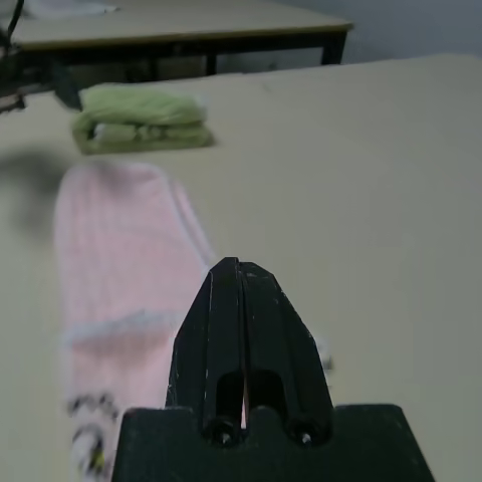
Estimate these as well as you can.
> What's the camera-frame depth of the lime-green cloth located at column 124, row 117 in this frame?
48.0 cm
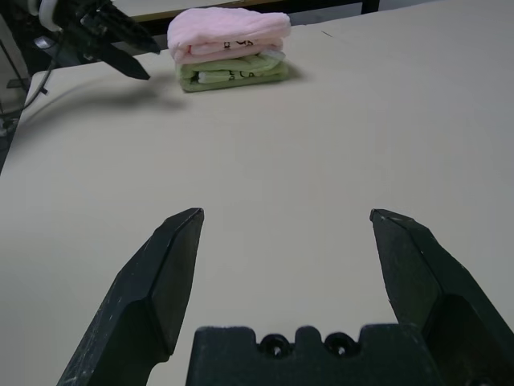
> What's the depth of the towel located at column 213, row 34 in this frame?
44.6 cm
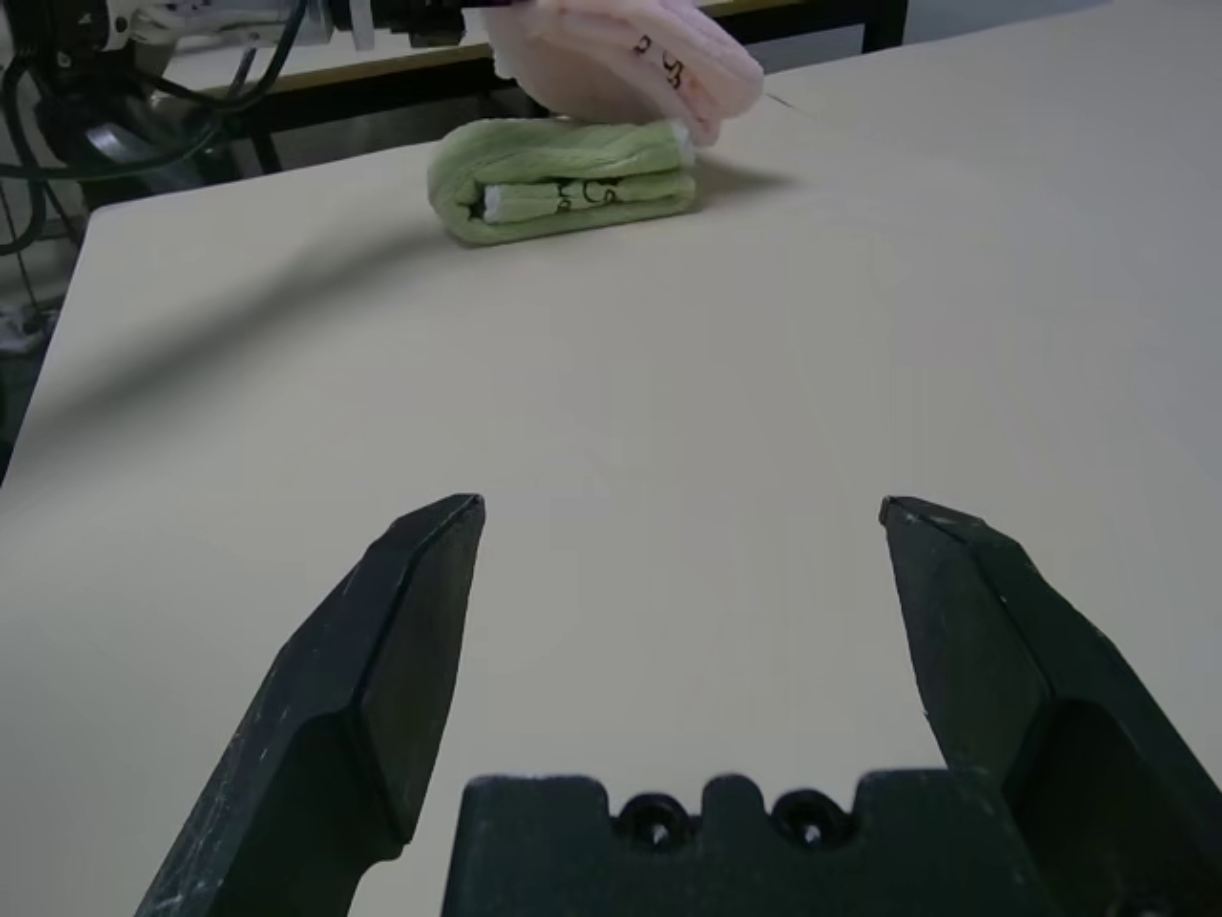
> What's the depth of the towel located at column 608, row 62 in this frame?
46.8 cm
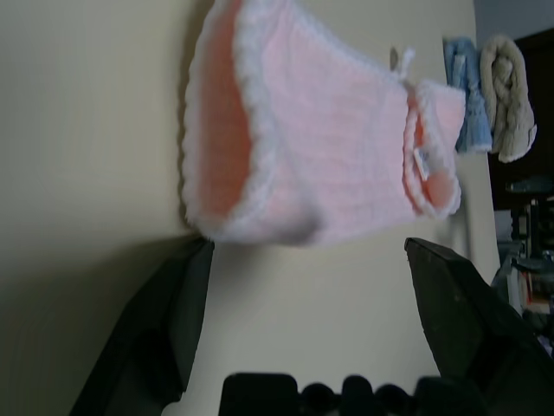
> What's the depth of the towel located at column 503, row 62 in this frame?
45.7 cm
